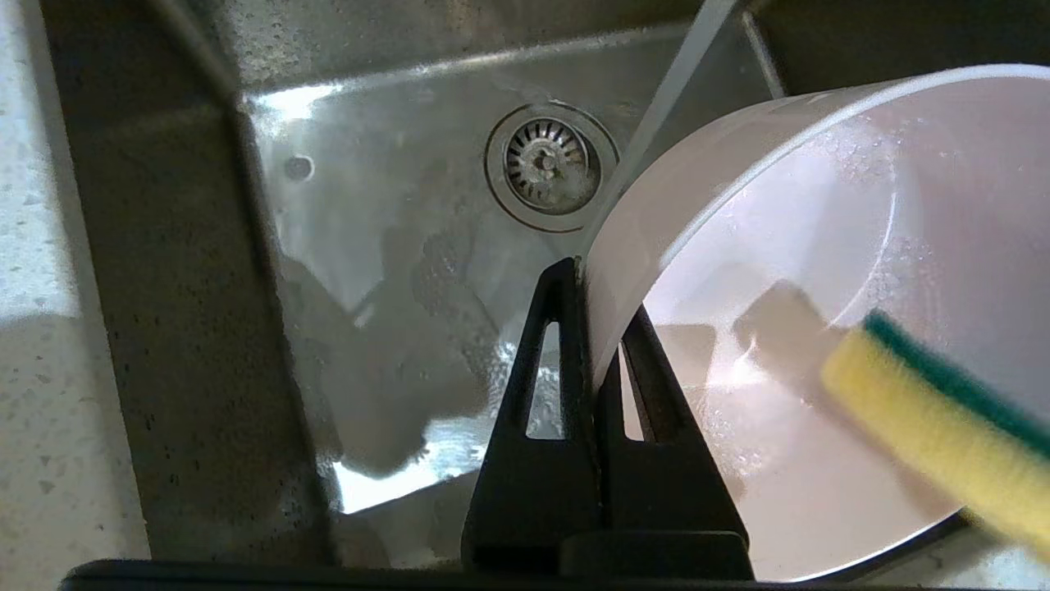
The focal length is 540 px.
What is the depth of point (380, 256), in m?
0.41
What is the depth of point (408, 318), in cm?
40.5
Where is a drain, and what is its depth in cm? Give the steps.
Position in the image: (548, 153)
Endpoints: (490, 139), (598, 188)
Size in pixels = √((598 - 490)² + (188 - 139)²) = 119 px
Real size ≈ 9.8 cm
Depth = focal length × real size / size in pixels = 540 × 9.8 / 119 = 44.5 cm
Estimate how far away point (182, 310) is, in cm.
24.9
